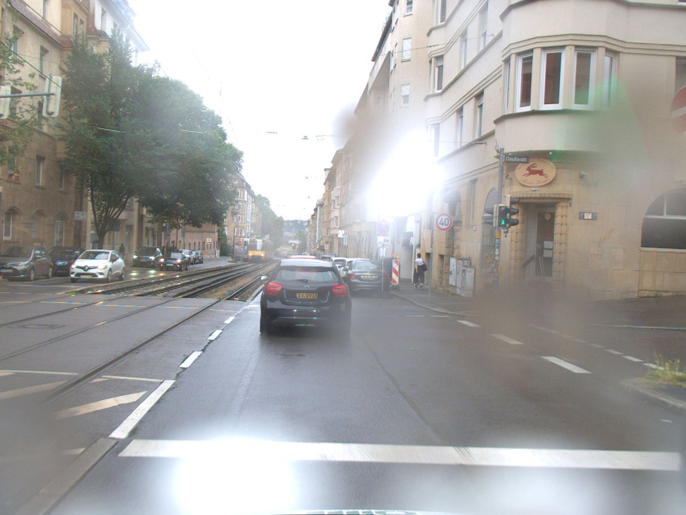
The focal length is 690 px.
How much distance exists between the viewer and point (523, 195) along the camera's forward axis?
21306mm

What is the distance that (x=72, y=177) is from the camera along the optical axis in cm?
4866

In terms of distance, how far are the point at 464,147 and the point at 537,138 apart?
8.48m

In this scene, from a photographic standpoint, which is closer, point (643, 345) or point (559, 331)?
point (643, 345)

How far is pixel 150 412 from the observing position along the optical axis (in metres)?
6.64

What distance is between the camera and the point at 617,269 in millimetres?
20934

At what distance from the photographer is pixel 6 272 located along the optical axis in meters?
29.1

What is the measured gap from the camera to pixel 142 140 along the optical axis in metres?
40.8

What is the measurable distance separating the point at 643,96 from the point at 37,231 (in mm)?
36220

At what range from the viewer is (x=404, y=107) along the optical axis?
143 feet

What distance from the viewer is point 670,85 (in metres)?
20.9

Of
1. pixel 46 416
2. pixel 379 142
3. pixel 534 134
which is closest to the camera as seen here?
pixel 46 416

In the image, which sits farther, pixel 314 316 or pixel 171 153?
pixel 171 153

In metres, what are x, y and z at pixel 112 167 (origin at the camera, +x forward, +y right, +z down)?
(40.65, -13.66, -5.10)

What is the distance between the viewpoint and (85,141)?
3898cm

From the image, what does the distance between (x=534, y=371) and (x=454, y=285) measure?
61.1 feet

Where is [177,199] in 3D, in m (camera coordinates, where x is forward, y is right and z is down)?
(63.01, -15.20, -5.03)

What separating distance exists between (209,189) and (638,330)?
180 feet

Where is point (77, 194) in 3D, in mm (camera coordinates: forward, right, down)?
(52359, -20299, -4594)

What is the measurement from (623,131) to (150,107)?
32.1 meters

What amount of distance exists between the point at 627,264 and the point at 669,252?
131cm

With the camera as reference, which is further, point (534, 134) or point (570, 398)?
point (534, 134)

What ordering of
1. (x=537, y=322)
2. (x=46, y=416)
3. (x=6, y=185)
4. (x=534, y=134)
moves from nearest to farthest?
1. (x=46, y=416)
2. (x=537, y=322)
3. (x=534, y=134)
4. (x=6, y=185)
